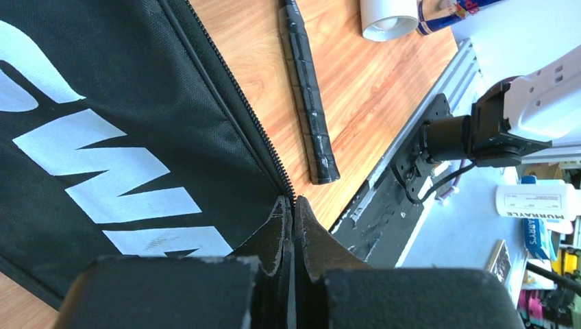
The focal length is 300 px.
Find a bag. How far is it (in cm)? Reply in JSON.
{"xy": [144, 174], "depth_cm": 18.7}
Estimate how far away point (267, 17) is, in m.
0.285
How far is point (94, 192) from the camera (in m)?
0.184
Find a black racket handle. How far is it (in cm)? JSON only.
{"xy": [323, 169], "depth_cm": 29.3}
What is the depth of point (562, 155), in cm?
66.3
